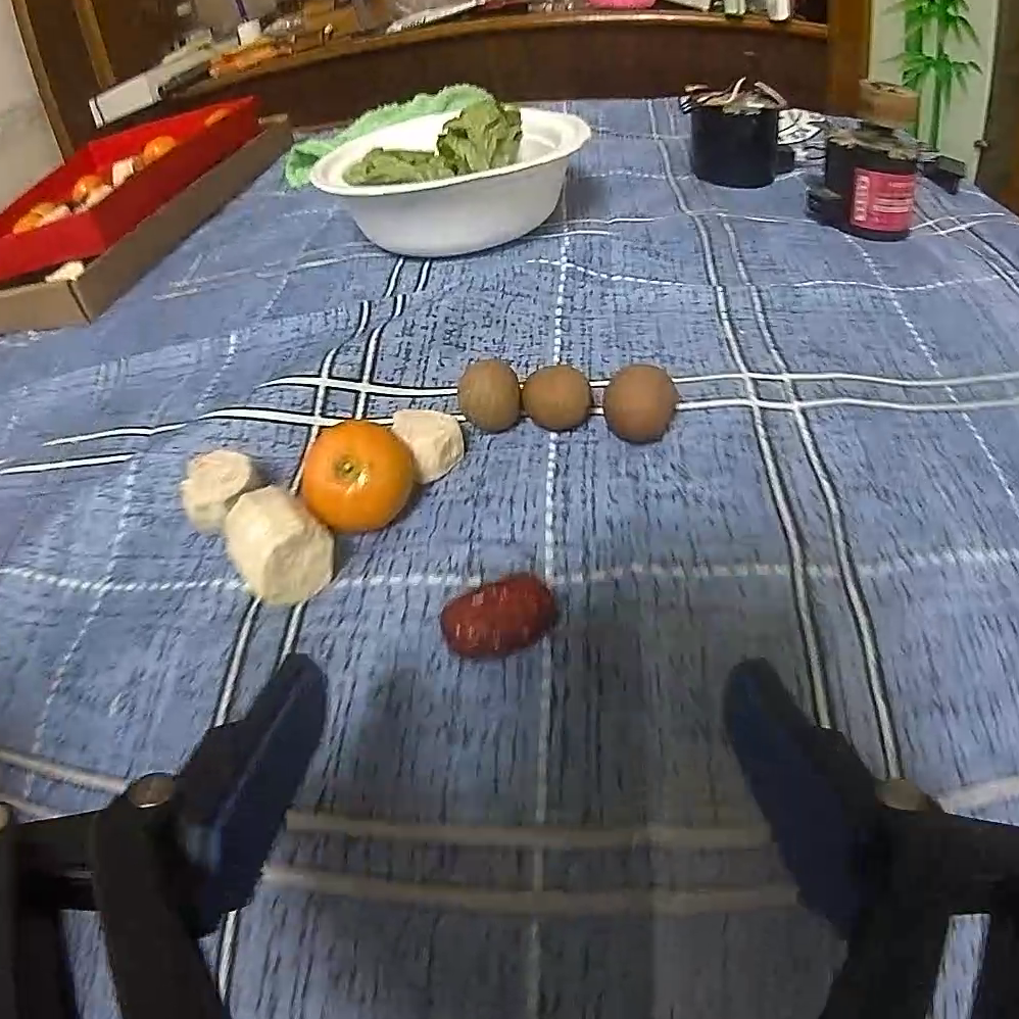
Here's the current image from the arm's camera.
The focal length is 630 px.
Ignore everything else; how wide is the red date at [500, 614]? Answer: 1.8 cm
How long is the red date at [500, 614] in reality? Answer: 2.9 cm
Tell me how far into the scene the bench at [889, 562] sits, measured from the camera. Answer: 15.8 cm
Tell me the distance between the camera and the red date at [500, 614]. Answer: 14.8 cm
